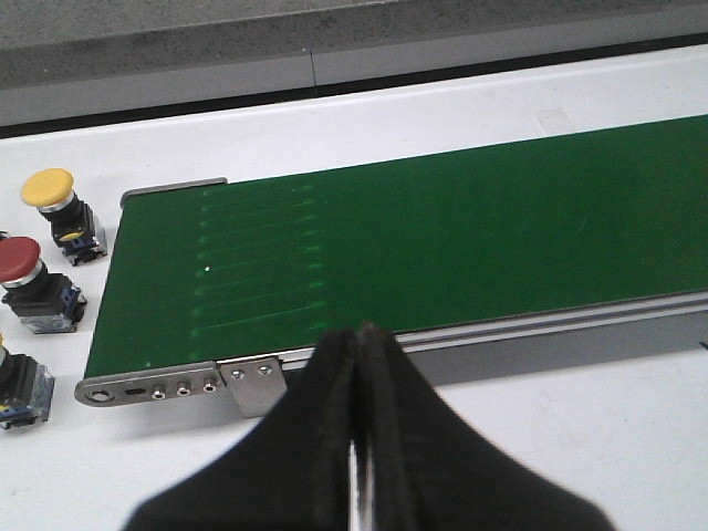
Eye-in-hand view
the depth at the point at (x=75, y=101), in centimeters? 56.0
Which of the point at (x=576, y=493) and the point at (x=417, y=92) is the camera farther from? point at (x=417, y=92)
The point at (x=75, y=101) to the point at (x=379, y=491), how far, in centimeters? 59.5
